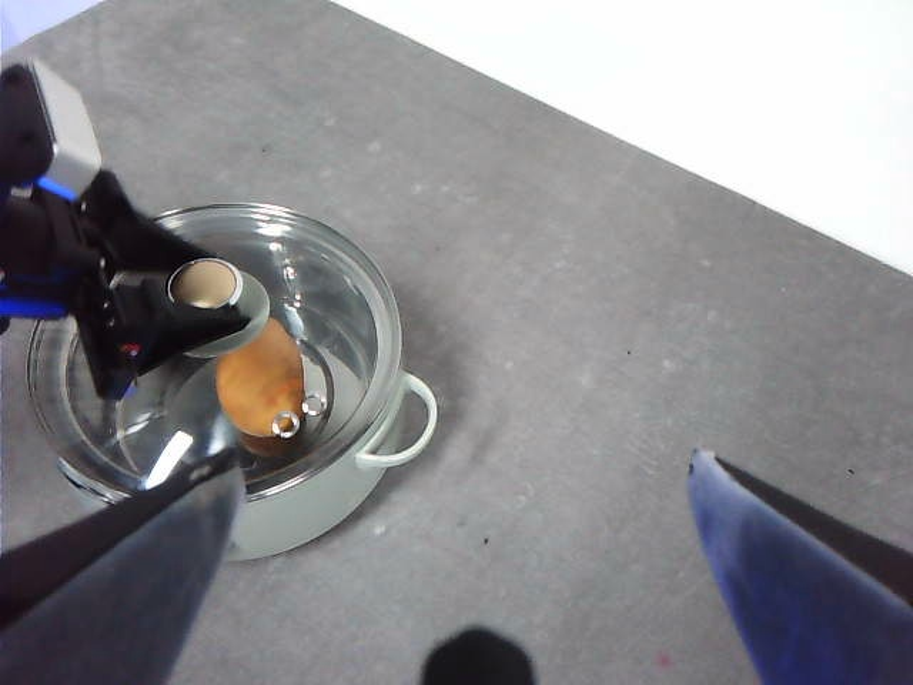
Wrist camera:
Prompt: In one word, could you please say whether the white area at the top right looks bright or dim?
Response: Bright

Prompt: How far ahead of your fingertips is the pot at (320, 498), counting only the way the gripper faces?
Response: 24.9 cm

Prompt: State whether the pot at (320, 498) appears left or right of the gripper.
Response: left

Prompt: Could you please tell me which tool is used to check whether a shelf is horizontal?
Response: A spirit level

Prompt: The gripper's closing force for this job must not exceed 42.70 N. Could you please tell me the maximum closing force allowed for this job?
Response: The maximum closing force allowed is 42.70 N.

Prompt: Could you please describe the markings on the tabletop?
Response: The grey tabletop has a mottled look with scattered small dark specks and faint pale smudges.

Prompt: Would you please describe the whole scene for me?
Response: A pale pot with a clear, see-through lid stands on a grey surface, and a rounded orange-brown item is visible inside it. A dark gripper with blue parts is at the lid's knob on the left. Most of the surface to the right is empty, with a bright white area beyond it.

